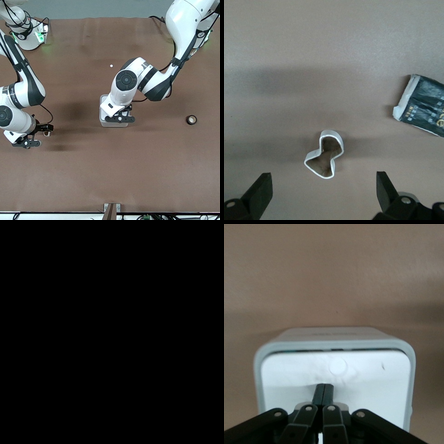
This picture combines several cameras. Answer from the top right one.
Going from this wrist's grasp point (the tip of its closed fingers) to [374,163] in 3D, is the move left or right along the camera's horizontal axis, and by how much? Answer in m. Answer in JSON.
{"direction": "right", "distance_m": 0.061}

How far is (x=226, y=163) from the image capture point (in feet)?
0.78

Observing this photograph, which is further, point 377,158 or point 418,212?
point 377,158

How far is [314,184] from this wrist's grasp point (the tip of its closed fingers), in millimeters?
87

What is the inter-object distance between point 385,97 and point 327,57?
81 mm

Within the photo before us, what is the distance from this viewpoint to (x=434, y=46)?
0.633 ft

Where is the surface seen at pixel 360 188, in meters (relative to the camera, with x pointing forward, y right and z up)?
(0.237, 0.035, -0.105)

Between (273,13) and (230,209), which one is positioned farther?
(273,13)

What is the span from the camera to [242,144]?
22.9 cm

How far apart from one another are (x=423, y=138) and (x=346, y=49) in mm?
143

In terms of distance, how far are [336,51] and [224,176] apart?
221mm

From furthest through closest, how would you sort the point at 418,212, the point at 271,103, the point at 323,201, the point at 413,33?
the point at 323,201 → the point at 271,103 → the point at 413,33 → the point at 418,212

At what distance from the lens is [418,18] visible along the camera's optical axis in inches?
7.38

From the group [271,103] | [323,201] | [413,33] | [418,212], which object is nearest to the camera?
[418,212]

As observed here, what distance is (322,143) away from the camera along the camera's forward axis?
221mm

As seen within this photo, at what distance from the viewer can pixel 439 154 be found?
8.72 inches

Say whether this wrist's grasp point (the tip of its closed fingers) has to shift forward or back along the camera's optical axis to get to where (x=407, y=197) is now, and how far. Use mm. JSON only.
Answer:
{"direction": "back", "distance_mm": 60}

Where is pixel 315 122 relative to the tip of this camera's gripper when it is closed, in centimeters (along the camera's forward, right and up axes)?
(5.5, -1.4, 4.5)

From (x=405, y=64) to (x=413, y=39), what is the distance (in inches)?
1.07

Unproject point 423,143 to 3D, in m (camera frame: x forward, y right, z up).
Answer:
(0.219, 0.112, -0.042)

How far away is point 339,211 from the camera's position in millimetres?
246

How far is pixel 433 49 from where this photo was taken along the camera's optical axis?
0.19 meters

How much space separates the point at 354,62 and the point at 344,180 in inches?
5.99

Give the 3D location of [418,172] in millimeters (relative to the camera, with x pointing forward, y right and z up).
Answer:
(228, 111, -82)

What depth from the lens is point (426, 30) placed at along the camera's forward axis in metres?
0.19

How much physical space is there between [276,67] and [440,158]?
0.23 metres

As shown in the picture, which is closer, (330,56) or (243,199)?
(243,199)
